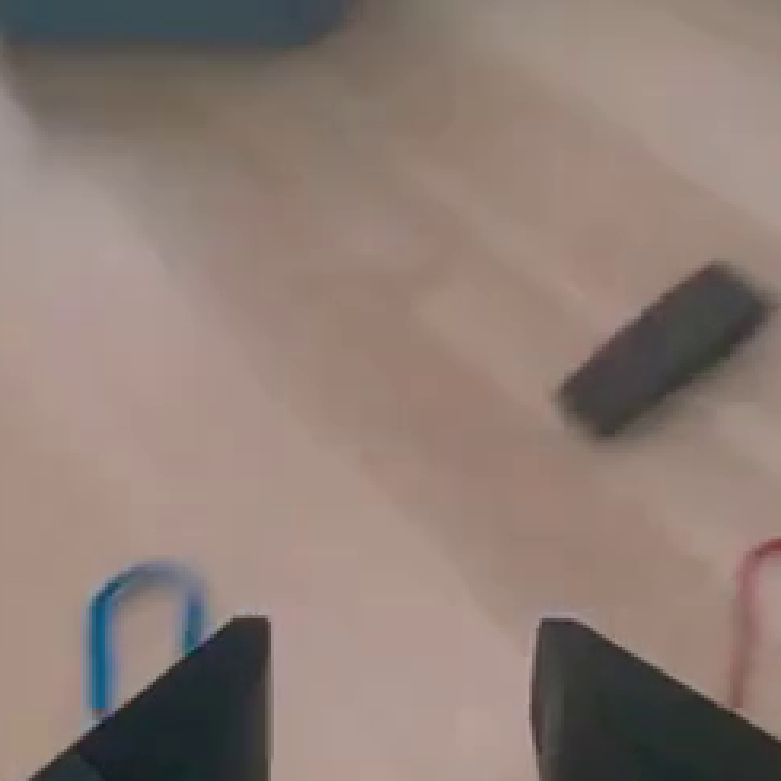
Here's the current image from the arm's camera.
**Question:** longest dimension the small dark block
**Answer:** 6.0 cm.

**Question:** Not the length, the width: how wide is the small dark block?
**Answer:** 2.2 cm.

